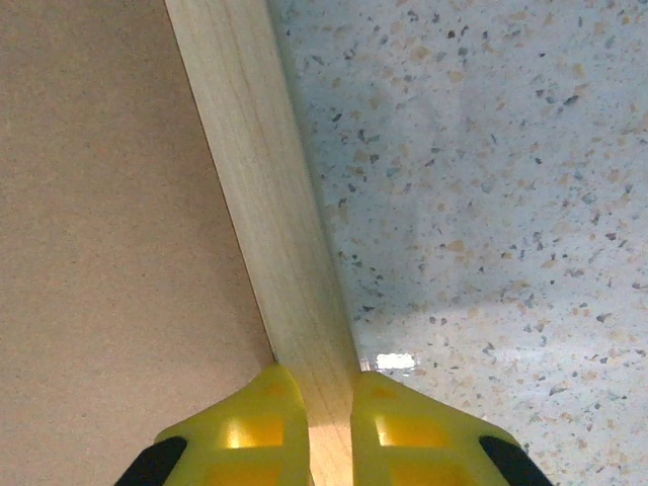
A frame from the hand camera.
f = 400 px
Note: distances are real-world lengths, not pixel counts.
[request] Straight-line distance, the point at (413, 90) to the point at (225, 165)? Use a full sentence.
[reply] A string stretched from the point at (413, 90) to the point at (225, 165) would measure 49mm.
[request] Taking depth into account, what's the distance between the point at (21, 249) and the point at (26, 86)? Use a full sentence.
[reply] The real-world distance between the point at (21, 249) and the point at (26, 86) is approximately 43mm.
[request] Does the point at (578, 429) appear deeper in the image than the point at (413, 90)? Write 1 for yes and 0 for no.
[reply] 1
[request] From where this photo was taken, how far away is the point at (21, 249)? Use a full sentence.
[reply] The point at (21, 249) appears at a camera distance of 109mm.
